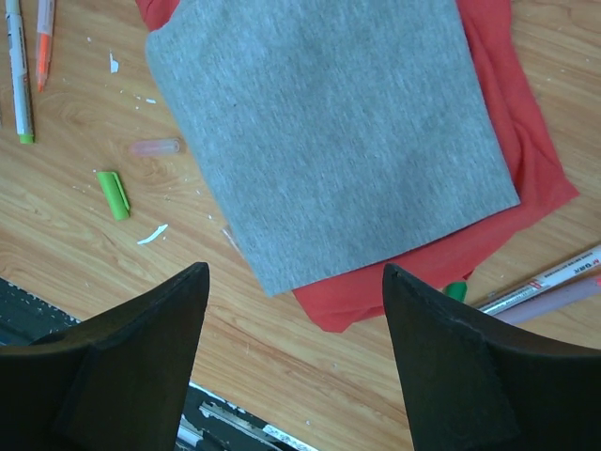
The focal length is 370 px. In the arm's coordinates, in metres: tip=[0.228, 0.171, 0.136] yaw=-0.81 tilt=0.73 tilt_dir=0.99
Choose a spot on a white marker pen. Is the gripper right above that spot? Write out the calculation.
White marker pen: pixel (23, 117)
Going straight down, the gripper lands at: (317, 231)
Error right in the image ≈ -0.250 m
Error up in the image ≈ 0.082 m
Image right, in the arm's axes = (cos(yaw), sin(yaw)) = (cos(-0.81), sin(-0.81)) = (0.689, -0.724)
Image up, in the arm's axes = (-sin(yaw), cos(yaw)) = (0.724, 0.689)
Move = error right · image right + error up · image up = -0.250 · (0.689, -0.724) + 0.082 · (0.724, 0.689) = (-0.113, 0.237) m
Goal = tip + move = (0.228, 0.171) + (-0.113, 0.237) = (0.115, 0.408) m
Distance to move = √((-0.113)² + 0.237²) = 0.263 m
Lined up (within 0.02 m)? 0.263 ≥ 0.02, so no
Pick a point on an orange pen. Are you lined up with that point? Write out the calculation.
Orange pen: pixel (44, 25)
Going straight down, the gripper lands at: (317, 231)
Error right in the image ≈ -0.218 m
Error up in the image ≈ 0.150 m
Image right, in the arm's axes = (cos(yaw), sin(yaw)) = (cos(-0.81), sin(-0.81)) = (0.689, -0.724)
Image up, in the arm's axes = (-sin(yaw), cos(yaw)) = (0.724, 0.689)
Move = error right · image right + error up · image up = -0.218 · (0.689, -0.724) + 0.150 · (0.724, 0.689) = (-0.042, 0.261) m
Goal = tip + move = (0.228, 0.171) + (-0.042, 0.261) = (0.186, 0.432) m
Distance to move = √((-0.042)² + 0.261²) = 0.264 m
Lined up (within 0.02 m)? 0.264 ≥ 0.02, so no
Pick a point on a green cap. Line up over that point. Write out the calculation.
Green cap: pixel (109, 180)
Going straight down, the gripper lands at: (317, 231)
Error right in the image ≈ -0.173 m
Error up in the image ≈ 0.030 m
Image right, in the arm's axes = (cos(yaw), sin(yaw)) = (cos(-0.81), sin(-0.81)) = (0.689, -0.724)
Image up, in the arm's axes = (-sin(yaw), cos(yaw)) = (0.724, 0.689)
Move = error right · image right + error up · image up = -0.173 · (0.689, -0.724) + 0.030 · (0.724, 0.689) = (-0.097, 0.146) m
Goal = tip + move = (0.228, 0.171) + (-0.097, 0.146) = (0.131, 0.317) m
Distance to move = √((-0.097)² + 0.146²) = 0.175 m
Lined up before moving (within 0.02 m)? 0.175 ≥ 0.02, so no
